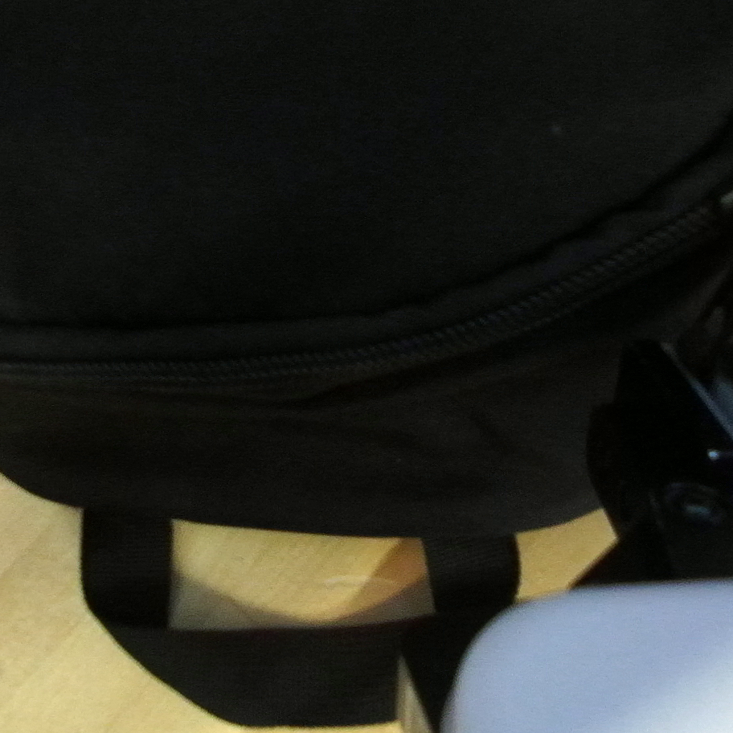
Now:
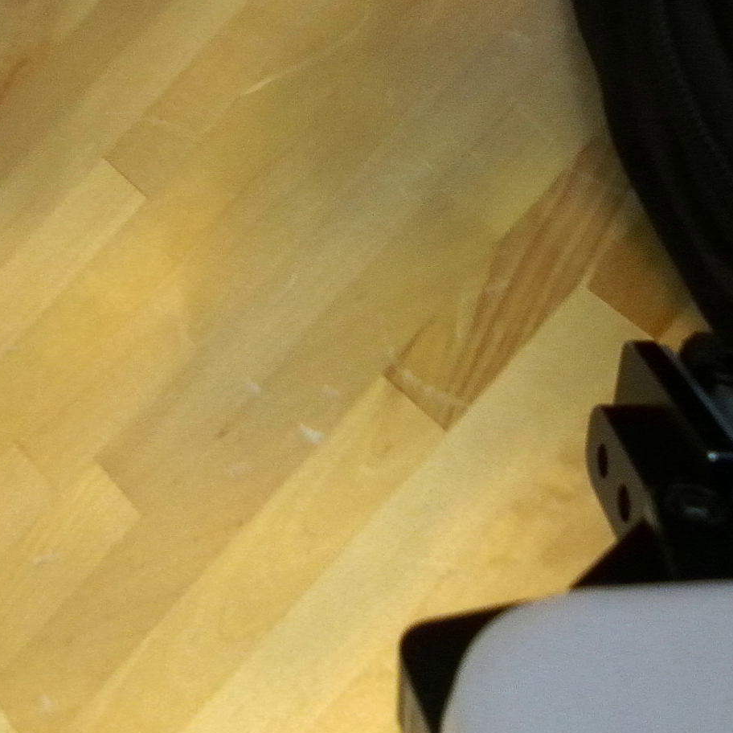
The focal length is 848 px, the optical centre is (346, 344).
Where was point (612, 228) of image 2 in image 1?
hidden
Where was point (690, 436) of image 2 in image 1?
on the gripper
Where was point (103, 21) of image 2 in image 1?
out of view
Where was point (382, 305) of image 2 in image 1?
out of view
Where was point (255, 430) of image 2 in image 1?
out of view
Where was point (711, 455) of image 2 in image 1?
on the gripper
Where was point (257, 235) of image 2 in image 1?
out of view
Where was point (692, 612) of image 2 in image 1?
on the gripper
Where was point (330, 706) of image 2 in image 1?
out of view
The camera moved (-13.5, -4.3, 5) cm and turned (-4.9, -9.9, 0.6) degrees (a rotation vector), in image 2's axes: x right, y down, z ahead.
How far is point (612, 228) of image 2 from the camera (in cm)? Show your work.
In image 1: hidden, so can't triangulate
Depth by eye ~ 26.0 cm
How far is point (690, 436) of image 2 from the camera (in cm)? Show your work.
In image 1: it moves with the camera, so can't triangulate
Depth by eye ~ 12.6 cm
